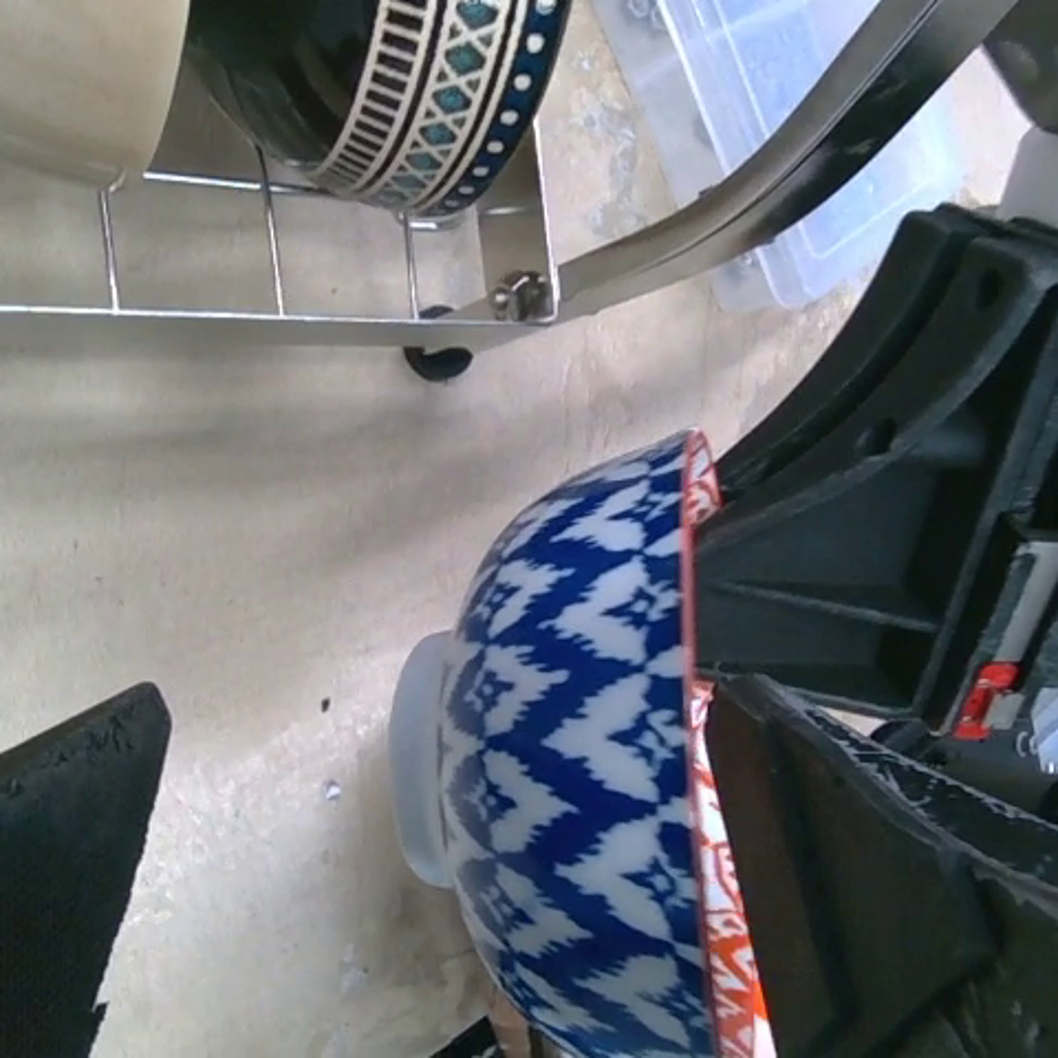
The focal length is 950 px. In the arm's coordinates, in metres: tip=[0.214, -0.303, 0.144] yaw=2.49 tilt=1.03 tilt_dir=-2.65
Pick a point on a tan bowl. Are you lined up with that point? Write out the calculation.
Tan bowl: pixel (31, 82)
Spot straight below the gripper: (189, 653)
Gap right in the picture: about -0.060 m
Gap up in the picture: about 0.092 m
Picture right, in the arm's axes = (cos(yaw), sin(yaw)) = (cos(2.49), sin(2.49)) = (-0.795, 0.606)
Picture up, in the arm's axes = (-sin(yaw), cos(yaw)) = (-0.606, -0.795)
Move = gap right * picture right + gap up * picture up = -0.060 * (-0.795, 0.606) + 0.092 * (-0.606, -0.795) = (-0.008, -0.109) m
New position = tip + move = (0.214, -0.303) + (-0.008, -0.109) = (0.206, -0.412) m
Length of the move = sqrt((-0.008)^2 + (-0.109)^2) = 0.109 m
Lined up (within 0.02 m)? 0.109 >= 0.02, so no
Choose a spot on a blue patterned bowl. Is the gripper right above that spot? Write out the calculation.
Blue patterned bowl: pixel (382, 89)
Spot straight below the gripper: (189, 653)
Gap right in the picture: about -0.001 m
Gap up in the picture: about 0.110 m
Picture right, in the arm's axes = (cos(yaw), sin(yaw)) = (cos(2.49), sin(2.49)) = (-0.795, 0.606)
Picture up, in the arm's axes = (-sin(yaw), cos(yaw)) = (-0.606, -0.795)
Move = gap right * picture right + gap up * picture up = -0.001 * (-0.795, 0.606) + 0.110 * (-0.606, -0.795) = (-0.066, -0.088) m
New position = tip + move = (0.214, -0.303) + (-0.066, -0.088) = (0.148, -0.391) m
Length of the move = sqrt((-0.066)^2 + (-0.088)^2) = 0.110 m
Lined up (within 0.02 m)? 0.110 >= 0.02, so no
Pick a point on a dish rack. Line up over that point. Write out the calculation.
Dish rack: pixel (545, 292)
Spot straight below the gripper: (189, 653)
Gap right in the picture: about 0.065 m
Gap up in the picture: about 0.093 m
Picture right, in the arm's axes = (cos(yaw), sin(yaw)) = (cos(2.49), sin(2.49)) = (-0.795, 0.606)
Picture up, in the arm's axes = (-sin(yaw), cos(yaw)) = (-0.606, -0.795)
Move = gap right * picture right + gap up * picture up = 0.065 * (-0.795, 0.606) + 0.093 * (-0.606, -0.795) = (-0.108, -0.035) m
New position = tip + move = (0.214, -0.303) + (-0.108, -0.035) = (0.106, -0.338) m
Length of the move = sqrt((-0.108)^2 + (-0.035)^2) = 0.114 m
Lined up before moving (within 0.02 m)? 0.114 >= 0.02, so no
